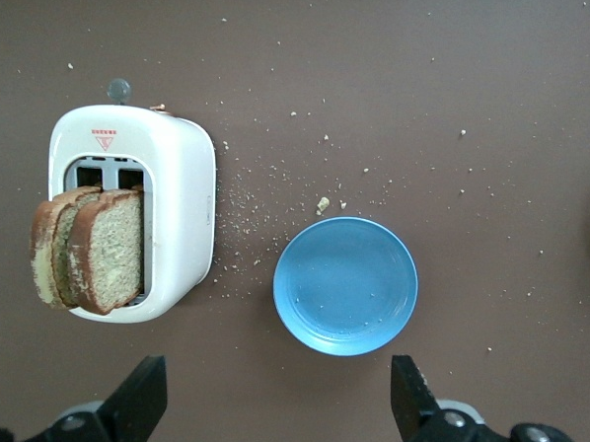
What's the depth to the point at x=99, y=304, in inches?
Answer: 13.0 in
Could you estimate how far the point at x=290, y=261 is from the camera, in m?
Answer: 0.529 m
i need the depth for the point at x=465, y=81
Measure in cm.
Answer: 50.0 cm
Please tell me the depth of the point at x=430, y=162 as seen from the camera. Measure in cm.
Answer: 51.6 cm
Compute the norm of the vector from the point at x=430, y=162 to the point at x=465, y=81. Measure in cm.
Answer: 11.5 cm
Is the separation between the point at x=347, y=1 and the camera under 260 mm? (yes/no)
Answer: No
